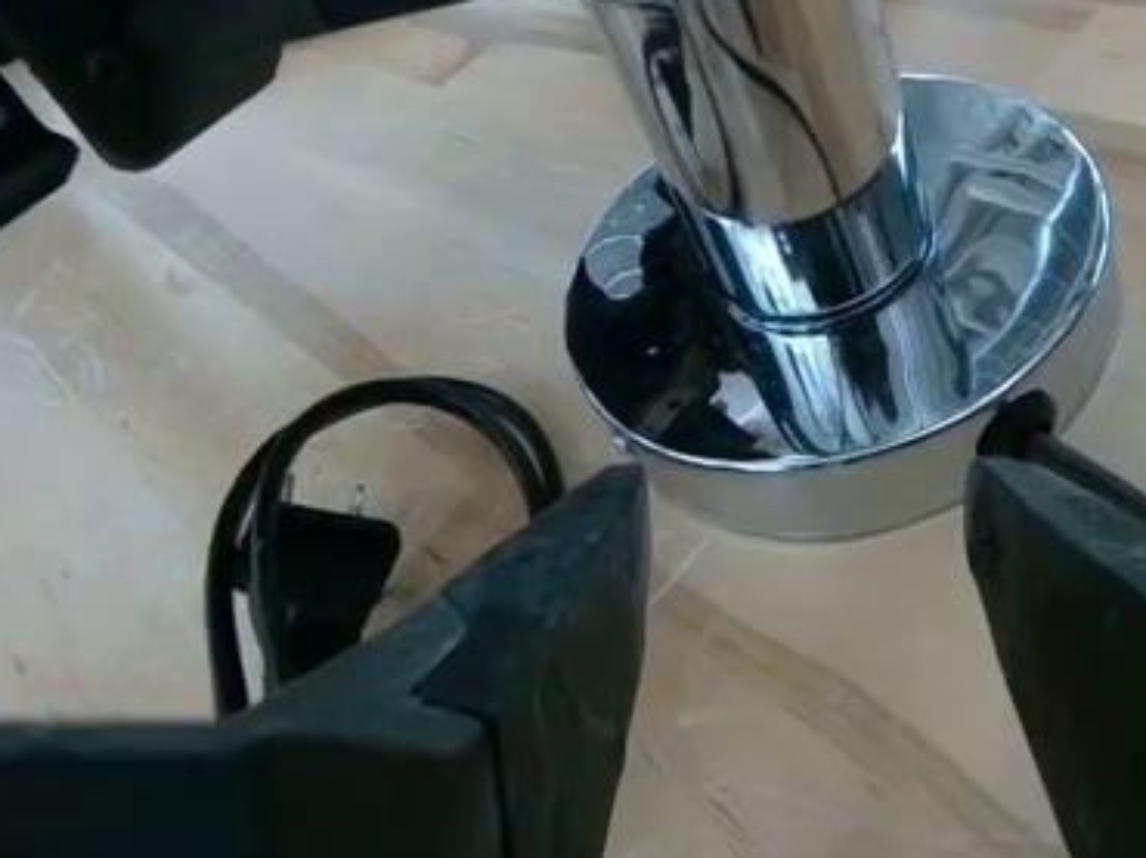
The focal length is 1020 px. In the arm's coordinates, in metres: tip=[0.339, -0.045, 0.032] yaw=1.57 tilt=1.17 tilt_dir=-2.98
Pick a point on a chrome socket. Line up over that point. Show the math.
Chrome socket: at (806, 252)
Spot straight below the gripper: (918, 694)
Gap right in the picture: about -0.001 m
Gap up in the picture: about 0.047 m
Picture right, in the arm's axes = (cos(yaw), sin(yaw)) = (cos(1.57), sin(1.57)) = (0.001, 1.000)
Picture up, in the arm's axes = (-sin(yaw), cos(yaw)) = (-1.000, 0.001)
Move = gap right * picture right + gap up * picture up = -0.001 * (0.001, 1.000) + 0.047 * (-1.000, 0.001) = (-0.047, -0.001) m
New position = tip + move = (0.339, -0.045) + (-0.047, -0.001) = (0.292, -0.046) m
Distance to move = sqrt((-0.047)^2 + (-0.001)^2) = 0.047 m
Lined up to begin with (within 0.02 m)? 0.047 >= 0.02, so no
